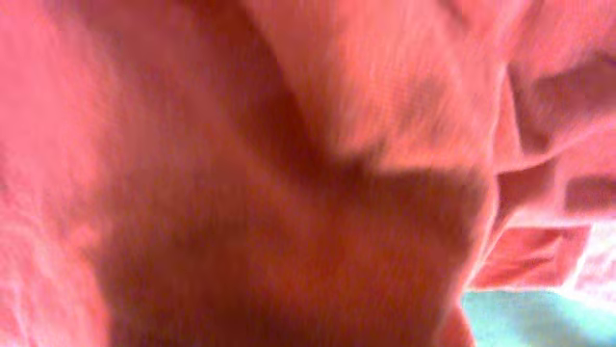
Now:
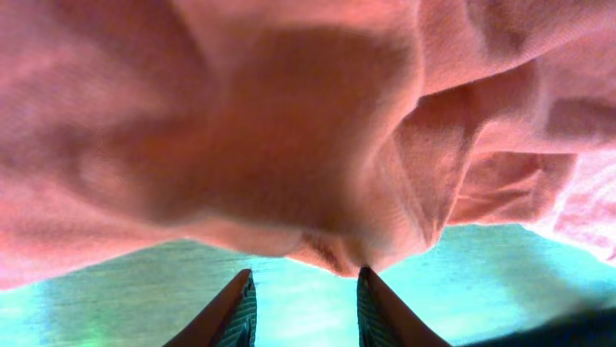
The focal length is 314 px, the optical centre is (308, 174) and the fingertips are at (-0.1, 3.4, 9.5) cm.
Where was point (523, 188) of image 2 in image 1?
[547, 255]
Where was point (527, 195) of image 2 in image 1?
[552, 260]
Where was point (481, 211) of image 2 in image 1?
[508, 278]
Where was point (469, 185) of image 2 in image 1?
[496, 253]
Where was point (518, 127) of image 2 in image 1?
[541, 207]
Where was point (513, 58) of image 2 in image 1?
[540, 156]
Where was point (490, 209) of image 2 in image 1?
[516, 276]
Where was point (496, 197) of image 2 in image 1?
[523, 263]
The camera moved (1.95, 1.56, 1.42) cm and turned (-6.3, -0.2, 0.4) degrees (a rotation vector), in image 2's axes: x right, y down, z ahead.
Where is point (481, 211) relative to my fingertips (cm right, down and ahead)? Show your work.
Match in image 1: (508, 278)
Lens distortion: small
Without the rotation = (508, 278) rotated by (6.3, 0.2, -0.4) degrees = (504, 240)
Disparity in y = 240 - 211 = 29 px
Pixels from centre = 240 - 174 = 66 px
Depth = (focal length * move down - pixels from centre * move ahead) / disparity = (314 * 1.56 - 66 * 1.42) / 29 = (489.84 - 93.72) / 29 = 396.12 / 29 = 13.7 cm
Right of the camera = (x - centre x) * depth / focal length = (481 - 308) * 13.7 / 314 = 7.5 cm
Down from the camera = (y - centre y) * depth / focal length = (211 - 174) * 13.7 / 314 = 1.6 cm
From the fingertips = (right, down, depth) - fingertips = (7.5, 1.6, 13.7) - (-0.1, 3.4, 9.5) = (7.6, -1.8, 4.2) cm
If I closed now, would that point be between the fingertips? no
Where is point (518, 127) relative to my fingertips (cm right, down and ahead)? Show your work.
Match in image 1: (541, 207)
Lens distortion: small
Without the rotation = (541, 207) rotated by (6.3, 0.2, -0.4) degrees = (542, 171)
Disparity in y = 171 - 127 = 44 px
Pixels from centre = 171 - 174 = -3 px
Depth = (focal length * move down - pixels from centre * move ahead) / disparity = (314 * 1.56 - (-3) * 1.42) / 44 = (489.84 - (-4.26)) / 44 = 494.1 / 44 = 11.2 cm
Right of the camera = (x - centre x) * depth / focal length = (518 - 308) * 11.2 / 314 = 7.5 cm
Down from the camera = (y - centre y) * depth / focal length = (127 - 174) * 11.2 / 314 = -1.7 cm
From the fingertips = (right, down, depth) - fingertips = (7.5, -1.7, 11.2) - (-0.1, 3.4, 9.5) = (7.6, -5.1, 1.7) cm
If I closed now, would that point be between the fingertips? no
